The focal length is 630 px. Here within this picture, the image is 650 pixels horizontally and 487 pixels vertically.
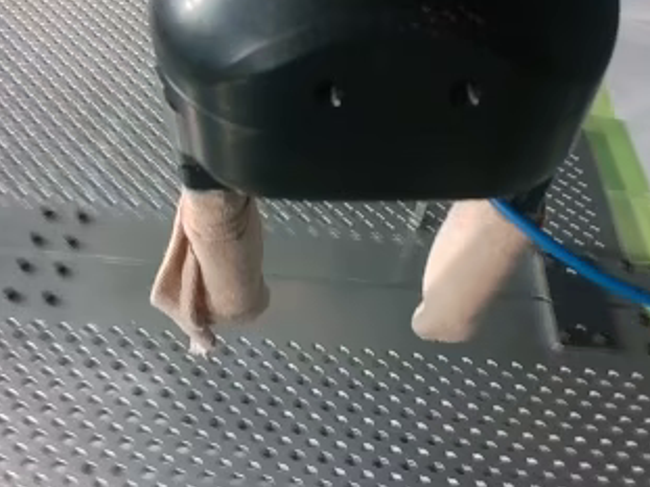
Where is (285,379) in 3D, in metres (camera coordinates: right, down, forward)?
(-0.030, 0.104, 0.483)

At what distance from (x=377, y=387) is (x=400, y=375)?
0.02 metres

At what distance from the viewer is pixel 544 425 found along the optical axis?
48.2 centimetres

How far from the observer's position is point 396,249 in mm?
579

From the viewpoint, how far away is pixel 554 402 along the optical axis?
49.5 cm

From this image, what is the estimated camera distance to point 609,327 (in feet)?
1.78

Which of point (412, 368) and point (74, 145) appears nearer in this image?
point (412, 368)

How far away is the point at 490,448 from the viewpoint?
46.9cm

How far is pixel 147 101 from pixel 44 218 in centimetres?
18.5

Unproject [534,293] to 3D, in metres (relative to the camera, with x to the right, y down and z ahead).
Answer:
(0.183, 0.044, 0.562)

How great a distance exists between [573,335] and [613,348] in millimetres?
34

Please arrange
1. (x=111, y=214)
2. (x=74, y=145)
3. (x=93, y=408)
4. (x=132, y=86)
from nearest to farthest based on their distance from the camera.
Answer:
(x=93, y=408), (x=111, y=214), (x=74, y=145), (x=132, y=86)

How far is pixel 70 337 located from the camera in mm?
490

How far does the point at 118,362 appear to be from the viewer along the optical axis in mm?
479

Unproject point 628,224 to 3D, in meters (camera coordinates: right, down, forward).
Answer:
(0.294, -0.018, 0.627)

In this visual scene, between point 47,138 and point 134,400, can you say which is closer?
point 134,400

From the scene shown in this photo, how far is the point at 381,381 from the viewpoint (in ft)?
1.61

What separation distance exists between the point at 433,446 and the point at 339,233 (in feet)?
0.69

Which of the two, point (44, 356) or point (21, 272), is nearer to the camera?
point (44, 356)

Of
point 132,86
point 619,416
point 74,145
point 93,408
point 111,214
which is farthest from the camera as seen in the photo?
point 132,86

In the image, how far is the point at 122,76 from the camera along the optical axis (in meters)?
0.70

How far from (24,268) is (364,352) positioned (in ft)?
0.95

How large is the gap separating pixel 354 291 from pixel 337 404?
0.352ft
